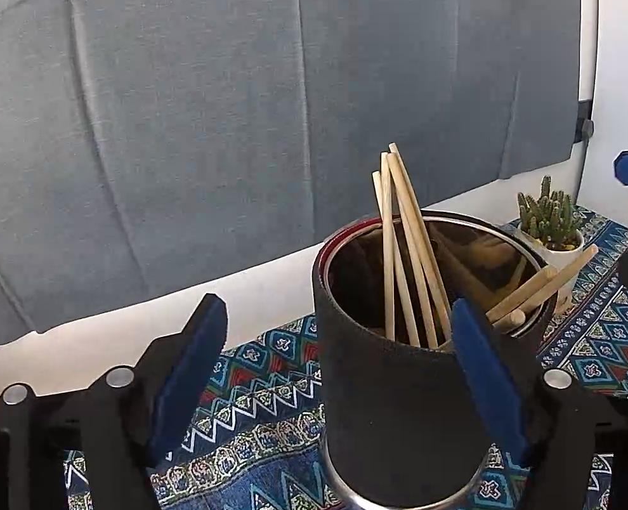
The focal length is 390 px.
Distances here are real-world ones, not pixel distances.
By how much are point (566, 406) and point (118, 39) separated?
35.4 cm

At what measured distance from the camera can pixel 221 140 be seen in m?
0.34

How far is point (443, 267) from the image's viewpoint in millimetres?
205

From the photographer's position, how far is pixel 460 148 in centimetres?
49.9

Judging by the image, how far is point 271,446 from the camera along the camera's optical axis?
0.25 m

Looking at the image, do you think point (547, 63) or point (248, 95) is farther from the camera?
point (547, 63)

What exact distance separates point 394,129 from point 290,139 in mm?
132

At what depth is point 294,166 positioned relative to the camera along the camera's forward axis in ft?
1.29

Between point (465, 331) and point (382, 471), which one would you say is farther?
point (382, 471)

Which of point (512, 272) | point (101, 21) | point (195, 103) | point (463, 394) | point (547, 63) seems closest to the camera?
point (463, 394)

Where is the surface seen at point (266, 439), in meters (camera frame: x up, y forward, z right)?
(-0.132, 0.256, -0.035)

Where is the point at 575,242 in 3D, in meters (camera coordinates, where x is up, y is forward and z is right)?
(0.004, 0.316, 0.249)

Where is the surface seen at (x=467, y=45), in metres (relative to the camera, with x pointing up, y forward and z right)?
(0.263, 0.418, 0.195)

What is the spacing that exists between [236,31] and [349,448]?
0.33 meters

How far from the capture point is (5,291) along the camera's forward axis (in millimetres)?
306

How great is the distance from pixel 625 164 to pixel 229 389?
1.014 feet

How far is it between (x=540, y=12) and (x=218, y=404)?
2.229 feet

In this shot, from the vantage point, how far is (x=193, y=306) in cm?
41.7

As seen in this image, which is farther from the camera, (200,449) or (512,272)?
(200,449)

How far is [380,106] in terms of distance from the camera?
1.327 feet

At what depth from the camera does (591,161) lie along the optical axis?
0.68m

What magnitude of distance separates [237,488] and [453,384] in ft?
0.59

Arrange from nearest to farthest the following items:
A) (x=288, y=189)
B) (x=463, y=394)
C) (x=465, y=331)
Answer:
(x=465, y=331) → (x=463, y=394) → (x=288, y=189)
